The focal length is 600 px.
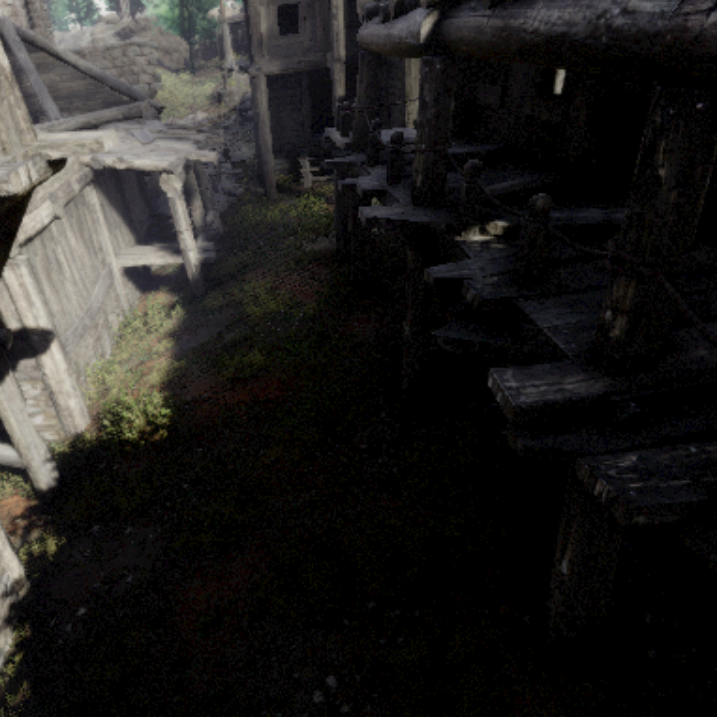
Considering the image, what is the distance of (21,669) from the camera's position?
7.05 metres

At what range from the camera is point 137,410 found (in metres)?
11.0

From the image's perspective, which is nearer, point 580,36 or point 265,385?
point 580,36

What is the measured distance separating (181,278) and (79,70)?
970 centimetres

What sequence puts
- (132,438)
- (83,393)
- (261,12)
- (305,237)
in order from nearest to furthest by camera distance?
1. (132,438)
2. (83,393)
3. (305,237)
4. (261,12)

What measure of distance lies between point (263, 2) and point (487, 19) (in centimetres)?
1715

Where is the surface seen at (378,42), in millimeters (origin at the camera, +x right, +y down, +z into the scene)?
(266, -5077, 9547)

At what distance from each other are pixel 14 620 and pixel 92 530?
5.33ft

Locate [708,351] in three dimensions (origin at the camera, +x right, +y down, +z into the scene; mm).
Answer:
(2282, -55, 4251)

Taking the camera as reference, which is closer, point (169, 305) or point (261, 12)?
point (169, 305)

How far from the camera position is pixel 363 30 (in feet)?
34.4

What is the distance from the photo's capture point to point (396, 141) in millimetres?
8852

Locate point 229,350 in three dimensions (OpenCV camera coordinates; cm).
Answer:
(-291, -21, 1306)

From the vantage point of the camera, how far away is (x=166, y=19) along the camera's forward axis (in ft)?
148

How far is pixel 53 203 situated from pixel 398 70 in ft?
41.5

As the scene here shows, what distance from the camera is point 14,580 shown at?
7652 millimetres

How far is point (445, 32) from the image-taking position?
6738 mm

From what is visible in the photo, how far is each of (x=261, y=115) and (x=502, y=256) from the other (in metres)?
17.6

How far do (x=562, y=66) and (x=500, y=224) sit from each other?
207 centimetres

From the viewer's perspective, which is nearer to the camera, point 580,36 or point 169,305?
point 580,36

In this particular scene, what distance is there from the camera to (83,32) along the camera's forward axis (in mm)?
59329

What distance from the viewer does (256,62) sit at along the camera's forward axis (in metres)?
20.5

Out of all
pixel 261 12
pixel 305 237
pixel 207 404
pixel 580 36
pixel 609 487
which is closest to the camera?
pixel 609 487
